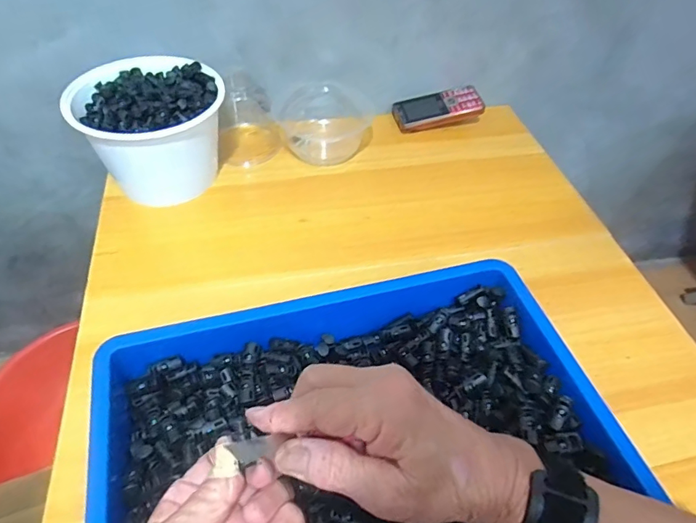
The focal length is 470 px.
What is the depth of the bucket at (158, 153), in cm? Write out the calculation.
Opposite edges: (59, 100), (223, 100)
Real span ≈ 20.4 cm
Span in the image = 223 - 59 = 164 px
Distance from the camera = focal length × real span / span in the image = 470 × 20.4 / 164 = 58.5 cm
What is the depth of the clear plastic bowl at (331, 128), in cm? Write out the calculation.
Opposite edges: (279, 123), (372, 123)
Real span ≈ 13.3 cm
Span in the image = 372 - 279 = 93 px
Distance from the camera = focal length × real span / span in the image = 470 × 13.3 / 93 = 67.2 cm
